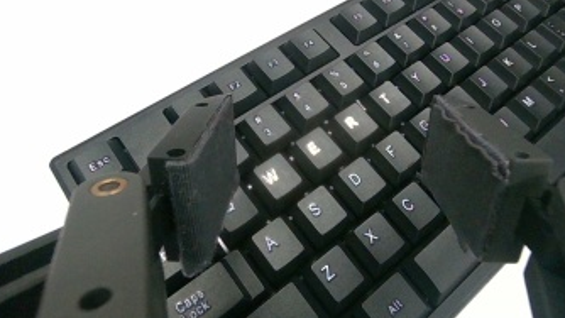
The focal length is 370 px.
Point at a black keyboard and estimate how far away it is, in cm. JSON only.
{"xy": [523, 34], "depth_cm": 17.8}
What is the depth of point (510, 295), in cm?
13.9
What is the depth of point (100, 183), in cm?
7.5
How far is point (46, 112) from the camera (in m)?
0.154
